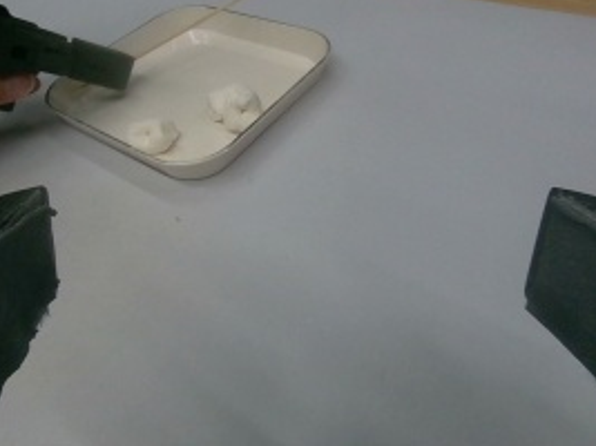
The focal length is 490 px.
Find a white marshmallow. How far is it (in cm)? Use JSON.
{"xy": [152, 132], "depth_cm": 27.8}
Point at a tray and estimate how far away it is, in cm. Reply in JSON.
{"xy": [248, 50], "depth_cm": 35.4}
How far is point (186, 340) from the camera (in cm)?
19.8
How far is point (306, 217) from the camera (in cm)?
23.5
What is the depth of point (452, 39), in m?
0.330
